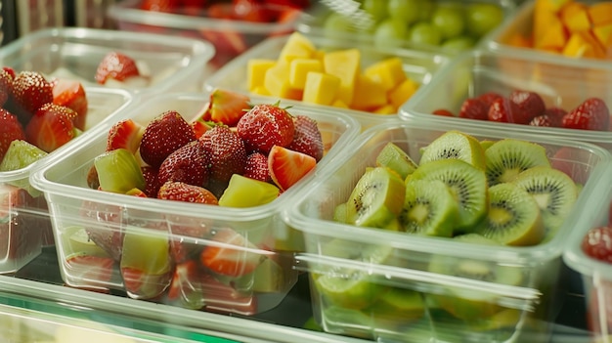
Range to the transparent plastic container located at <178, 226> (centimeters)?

It's 82 centimeters away.

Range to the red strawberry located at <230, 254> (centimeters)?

It's 81 centimeters away.

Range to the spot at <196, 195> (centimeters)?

It's 84 centimeters away.

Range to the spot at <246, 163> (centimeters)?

It's 88 centimeters away.

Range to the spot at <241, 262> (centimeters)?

It's 81 centimeters away.

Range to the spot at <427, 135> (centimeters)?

It's 97 centimeters away.

